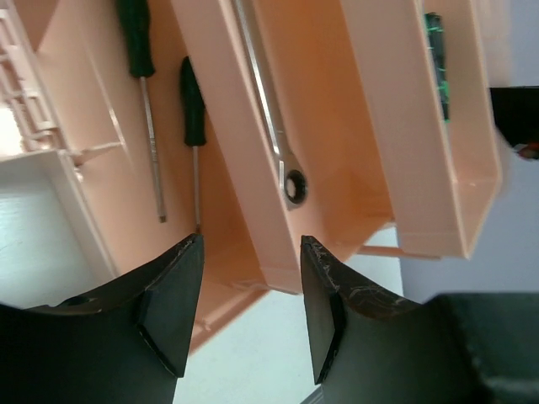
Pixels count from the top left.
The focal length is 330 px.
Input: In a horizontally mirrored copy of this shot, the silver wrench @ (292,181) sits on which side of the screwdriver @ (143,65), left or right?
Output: left
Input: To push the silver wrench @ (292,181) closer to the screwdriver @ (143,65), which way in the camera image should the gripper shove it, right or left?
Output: left
